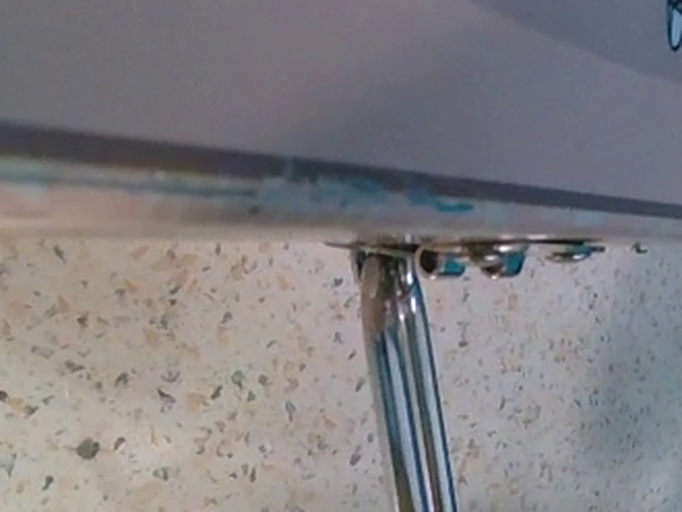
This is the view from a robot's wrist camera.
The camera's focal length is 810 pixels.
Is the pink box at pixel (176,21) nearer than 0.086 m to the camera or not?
Yes.
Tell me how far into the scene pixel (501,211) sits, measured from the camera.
0.062 m.
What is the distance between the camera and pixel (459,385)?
0.199 m.
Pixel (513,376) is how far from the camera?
0.215 m.
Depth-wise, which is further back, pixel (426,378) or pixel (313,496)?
Pixel (313,496).
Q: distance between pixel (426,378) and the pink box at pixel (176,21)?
0.053 m.
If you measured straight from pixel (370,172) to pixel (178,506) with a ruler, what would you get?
0.109 m.
